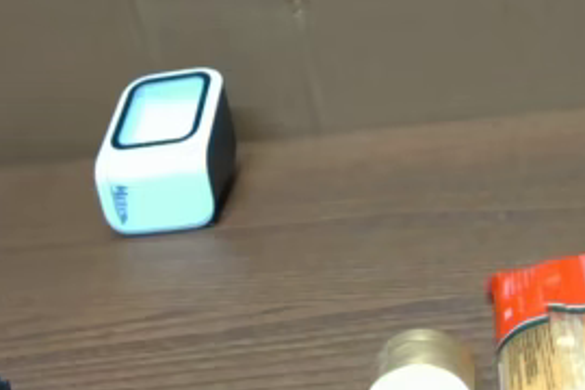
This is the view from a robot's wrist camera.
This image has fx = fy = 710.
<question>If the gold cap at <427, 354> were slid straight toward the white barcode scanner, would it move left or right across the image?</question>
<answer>left</answer>
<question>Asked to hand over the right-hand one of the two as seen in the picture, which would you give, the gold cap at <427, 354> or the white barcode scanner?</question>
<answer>the gold cap</answer>
